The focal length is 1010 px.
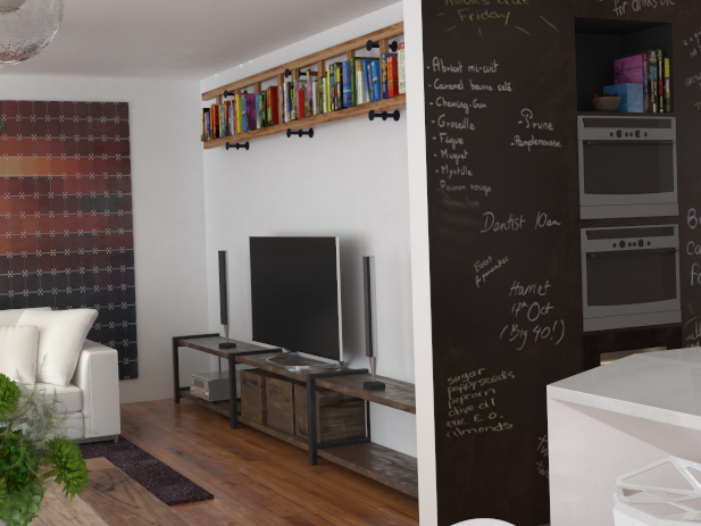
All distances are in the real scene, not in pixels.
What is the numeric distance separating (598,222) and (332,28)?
2166 mm

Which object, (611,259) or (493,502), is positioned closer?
(493,502)

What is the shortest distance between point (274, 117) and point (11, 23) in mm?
5130

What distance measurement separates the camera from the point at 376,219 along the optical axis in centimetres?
565

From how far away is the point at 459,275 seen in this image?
4300 mm

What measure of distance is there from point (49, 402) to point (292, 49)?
503cm

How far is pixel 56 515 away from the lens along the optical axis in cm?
223

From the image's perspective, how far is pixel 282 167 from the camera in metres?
6.67

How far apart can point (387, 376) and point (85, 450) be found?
192 centimetres

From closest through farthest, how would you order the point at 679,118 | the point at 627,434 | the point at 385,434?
the point at 627,434, the point at 679,118, the point at 385,434

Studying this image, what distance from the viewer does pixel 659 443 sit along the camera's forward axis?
2.71 m

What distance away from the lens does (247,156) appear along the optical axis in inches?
282

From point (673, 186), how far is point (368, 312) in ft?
5.20

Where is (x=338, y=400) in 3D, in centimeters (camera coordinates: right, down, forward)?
(-7, 78, 578)

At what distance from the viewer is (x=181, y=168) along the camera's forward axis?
7861 mm

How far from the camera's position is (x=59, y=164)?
7.37 metres

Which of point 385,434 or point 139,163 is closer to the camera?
point 385,434

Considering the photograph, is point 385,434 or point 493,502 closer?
point 493,502

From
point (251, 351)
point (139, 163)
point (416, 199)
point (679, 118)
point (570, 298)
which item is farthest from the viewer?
point (139, 163)

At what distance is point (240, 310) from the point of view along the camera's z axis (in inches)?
292

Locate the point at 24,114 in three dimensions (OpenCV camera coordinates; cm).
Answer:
(-240, -110, 724)

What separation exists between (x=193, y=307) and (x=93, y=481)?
17.9 feet

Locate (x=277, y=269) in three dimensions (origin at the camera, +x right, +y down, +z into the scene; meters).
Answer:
(-0.46, 0.04, 6.36)
